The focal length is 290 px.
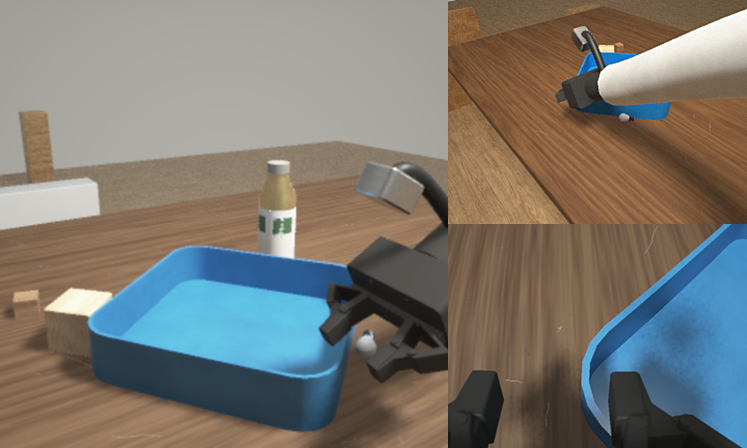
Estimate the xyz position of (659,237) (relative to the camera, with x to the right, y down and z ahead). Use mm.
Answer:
(54, -85, 239)

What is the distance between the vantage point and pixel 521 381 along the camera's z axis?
0.18 metres

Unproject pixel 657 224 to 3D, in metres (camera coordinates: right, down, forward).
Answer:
(0.055, -0.100, 0.245)

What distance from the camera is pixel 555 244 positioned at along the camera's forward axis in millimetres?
228

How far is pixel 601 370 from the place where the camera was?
0.18 metres

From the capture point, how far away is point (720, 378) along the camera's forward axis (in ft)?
0.61

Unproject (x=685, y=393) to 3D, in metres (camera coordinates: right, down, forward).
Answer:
(0.057, 0.038, 0.180)

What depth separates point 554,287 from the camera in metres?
0.21

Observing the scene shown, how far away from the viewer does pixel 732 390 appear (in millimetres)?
182

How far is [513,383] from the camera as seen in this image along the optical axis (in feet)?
0.59

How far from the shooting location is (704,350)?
0.19 meters

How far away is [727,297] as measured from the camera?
21.3cm
